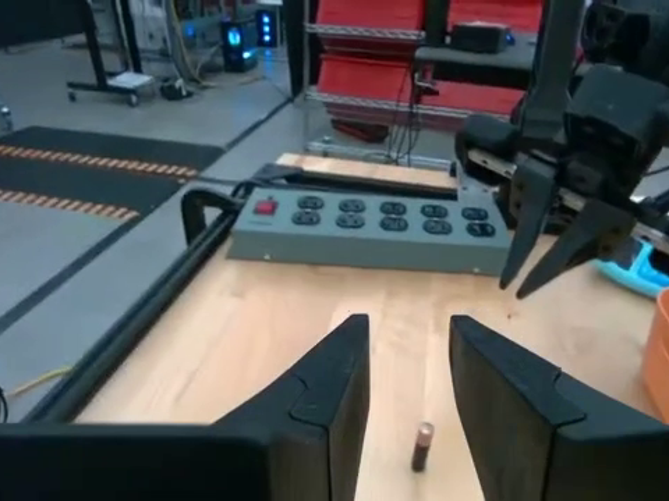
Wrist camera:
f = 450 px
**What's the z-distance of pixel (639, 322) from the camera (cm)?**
approx. 44.1 cm

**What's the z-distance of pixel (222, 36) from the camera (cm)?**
approx. 495.3 cm

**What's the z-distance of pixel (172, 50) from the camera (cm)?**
approx. 430.7 cm

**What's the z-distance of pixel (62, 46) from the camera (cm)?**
approx. 569.3 cm

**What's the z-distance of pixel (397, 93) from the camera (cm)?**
approx. 236.0 cm

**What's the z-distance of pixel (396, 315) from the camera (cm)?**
approx. 44.9 cm

